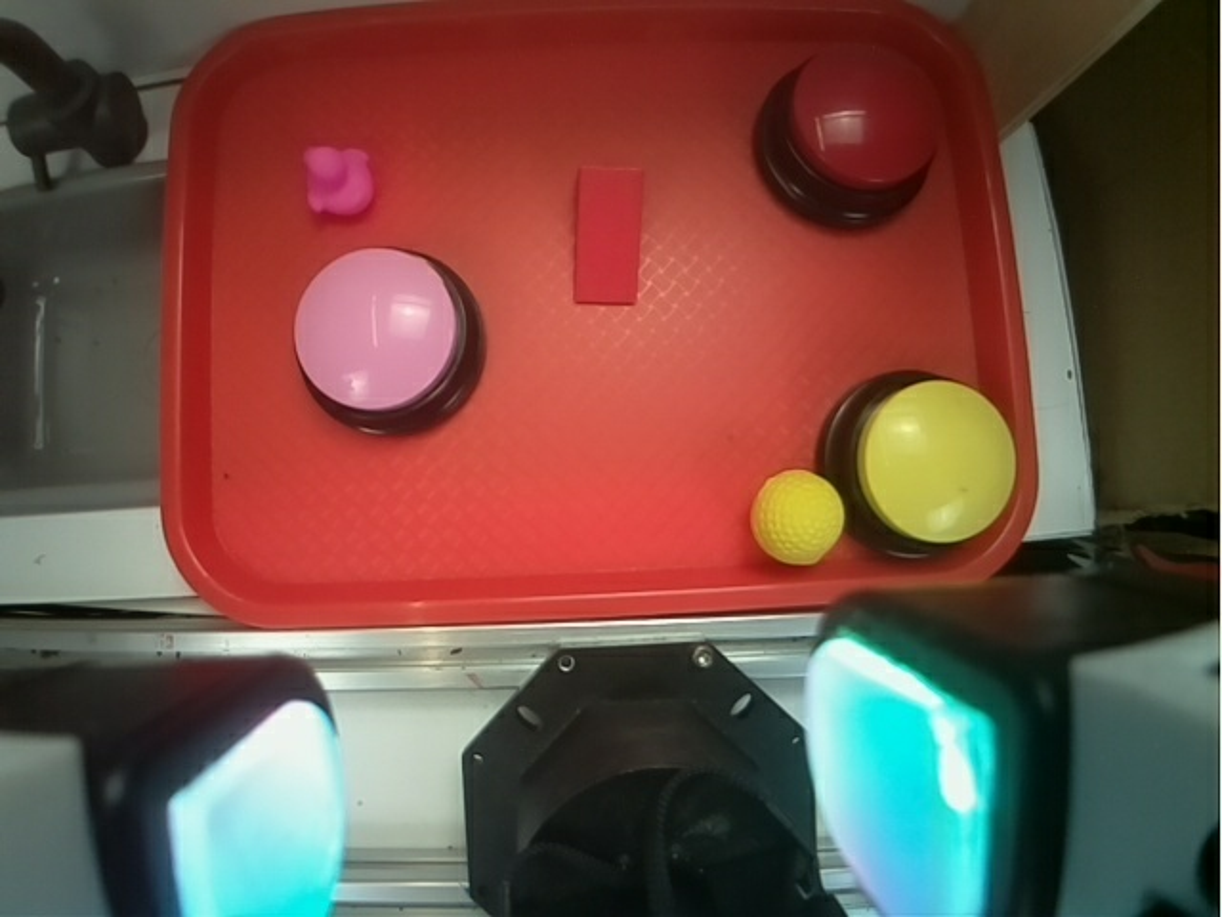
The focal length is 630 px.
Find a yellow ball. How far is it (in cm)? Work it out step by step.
Position in the image: (795, 518)
Edges: (798, 470), (798, 566)
Size in the image = 566 − 470 = 96 px
Actual size ≈ 4.1 cm
Distance = focal length × actual size ÷ size in the image = 630 × 4.1 ÷ 96 = 26.9 cm
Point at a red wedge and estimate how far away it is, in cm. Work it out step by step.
Position in the image: (606, 234)
Edges: (606, 304), (610, 169)
Size in the image = √((610 − 606)² + (304 − 169)²) = 135 px
Actual size ≈ 6.4 cm
Distance = focal length × actual size ÷ size in the image = 630 × 6.4 ÷ 135 = 29.9 cm
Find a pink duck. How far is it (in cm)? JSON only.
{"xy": [337, 178], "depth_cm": 28.2}
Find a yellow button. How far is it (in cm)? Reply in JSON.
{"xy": [934, 461], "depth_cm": 25.7}
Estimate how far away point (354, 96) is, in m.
0.30
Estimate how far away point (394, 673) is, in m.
0.28
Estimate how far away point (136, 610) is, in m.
0.29
